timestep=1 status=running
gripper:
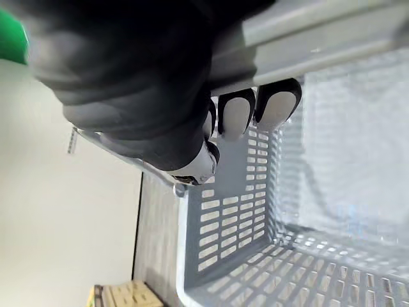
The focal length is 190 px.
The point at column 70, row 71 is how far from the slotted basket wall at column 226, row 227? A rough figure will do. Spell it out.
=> Twenty-five centimetres.
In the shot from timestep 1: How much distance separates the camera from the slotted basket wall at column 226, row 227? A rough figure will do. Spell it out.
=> Twenty-six centimetres.
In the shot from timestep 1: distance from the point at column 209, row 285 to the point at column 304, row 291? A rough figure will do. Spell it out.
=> Ten centimetres.
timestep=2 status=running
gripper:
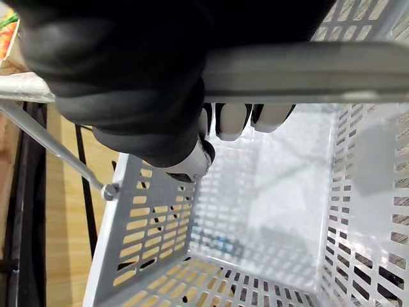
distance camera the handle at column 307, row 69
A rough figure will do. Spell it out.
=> Six centimetres.
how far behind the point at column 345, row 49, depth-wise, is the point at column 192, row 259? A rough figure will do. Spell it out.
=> Twenty-five centimetres.
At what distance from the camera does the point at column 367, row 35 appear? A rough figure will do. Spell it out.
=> Eighteen centimetres.
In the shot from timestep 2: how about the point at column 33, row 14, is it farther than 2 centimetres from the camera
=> Yes.
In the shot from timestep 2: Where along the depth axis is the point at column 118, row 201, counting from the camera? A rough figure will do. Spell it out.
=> Nineteen centimetres.
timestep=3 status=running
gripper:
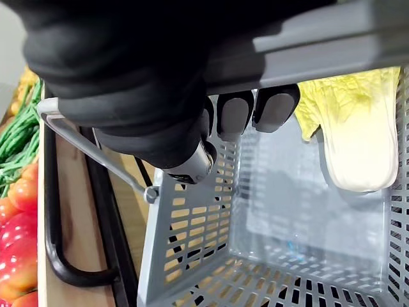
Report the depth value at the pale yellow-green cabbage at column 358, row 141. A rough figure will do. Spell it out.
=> Twenty-two centimetres.
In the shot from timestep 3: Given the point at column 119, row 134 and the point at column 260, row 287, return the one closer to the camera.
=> The point at column 119, row 134.
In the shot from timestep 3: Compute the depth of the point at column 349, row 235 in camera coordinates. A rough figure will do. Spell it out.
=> Twenty-six centimetres.
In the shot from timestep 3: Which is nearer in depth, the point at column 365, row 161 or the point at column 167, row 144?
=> The point at column 167, row 144.
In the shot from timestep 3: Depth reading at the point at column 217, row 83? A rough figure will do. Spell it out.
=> Seven centimetres.
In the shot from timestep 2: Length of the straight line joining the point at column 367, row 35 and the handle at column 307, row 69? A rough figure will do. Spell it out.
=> Twenty centimetres.
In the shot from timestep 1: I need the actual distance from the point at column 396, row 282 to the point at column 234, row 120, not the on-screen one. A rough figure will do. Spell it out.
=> Twenty-nine centimetres.
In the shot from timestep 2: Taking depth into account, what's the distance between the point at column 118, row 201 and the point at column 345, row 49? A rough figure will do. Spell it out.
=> Nineteen centimetres.
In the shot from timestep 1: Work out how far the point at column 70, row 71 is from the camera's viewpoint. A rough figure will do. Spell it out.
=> Four centimetres.
